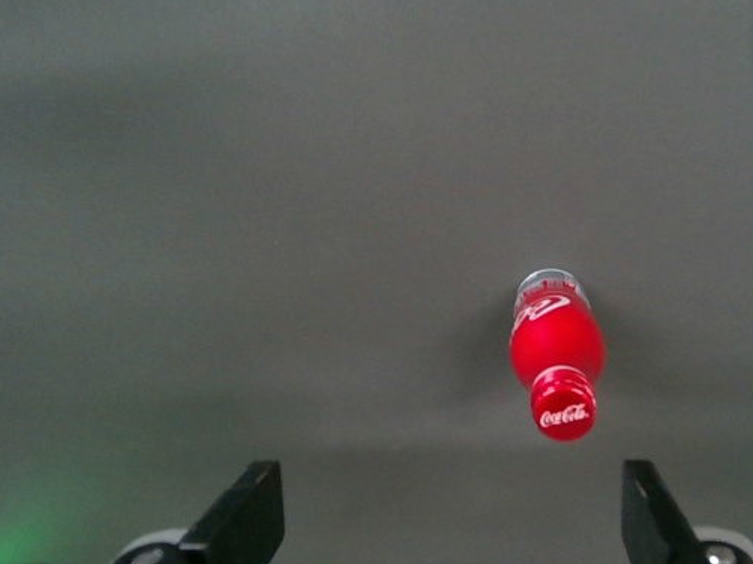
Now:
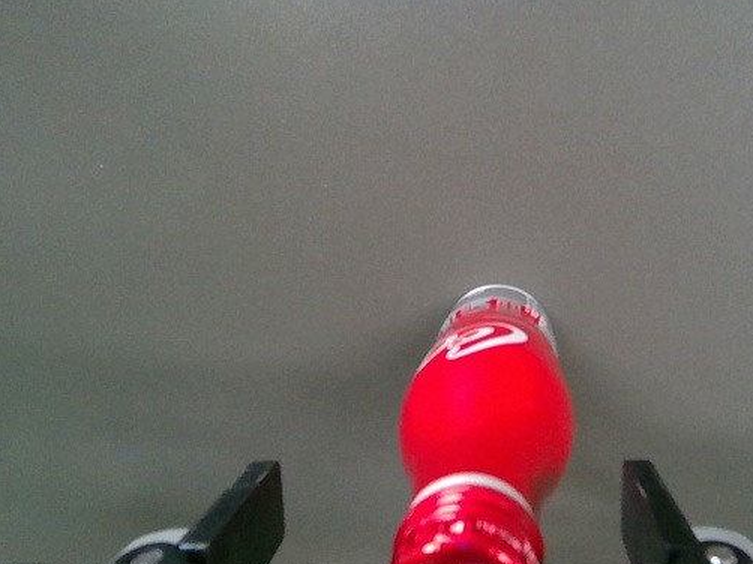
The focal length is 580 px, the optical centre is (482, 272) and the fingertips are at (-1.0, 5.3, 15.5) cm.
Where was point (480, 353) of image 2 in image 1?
[549, 313]
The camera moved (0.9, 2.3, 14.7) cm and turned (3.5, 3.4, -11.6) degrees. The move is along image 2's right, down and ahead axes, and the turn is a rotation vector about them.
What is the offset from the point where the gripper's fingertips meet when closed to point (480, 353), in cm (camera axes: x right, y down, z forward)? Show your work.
Match in image 1: (549, 313)
Lens distortion: small, but the shift is too small to rely on once the turn is undone
Estimated depth: about 16.4 cm
Right of the camera = (x - centre x) * depth / focal length = (480 - 482) * 16.4 / 580 = -0.1 cm
Down from the camera = (y - centre y) * depth / focal length = (353 - 272) * 16.4 / 580 = 2.3 cm
From the fingertips = (right, down, depth) - fingertips = (-0.1, 2.3, 16.4) - (-1.0, 5.3, 15.5) = (0.9, -3.0, 0.9) cm
Between the fingers? no
